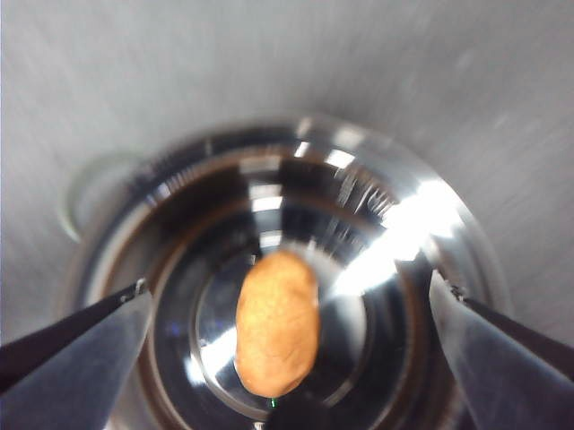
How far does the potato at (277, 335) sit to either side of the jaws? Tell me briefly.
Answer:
9 mm to the left.
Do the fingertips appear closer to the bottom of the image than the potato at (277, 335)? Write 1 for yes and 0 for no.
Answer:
0.
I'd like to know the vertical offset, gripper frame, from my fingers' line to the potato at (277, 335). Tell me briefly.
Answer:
Around 79 mm down, I think.
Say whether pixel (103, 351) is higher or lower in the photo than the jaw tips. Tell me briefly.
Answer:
In the photo, pixel (103, 351) appears lower than the jaw tips.
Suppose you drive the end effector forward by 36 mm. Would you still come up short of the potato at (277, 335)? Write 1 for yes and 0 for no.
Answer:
1
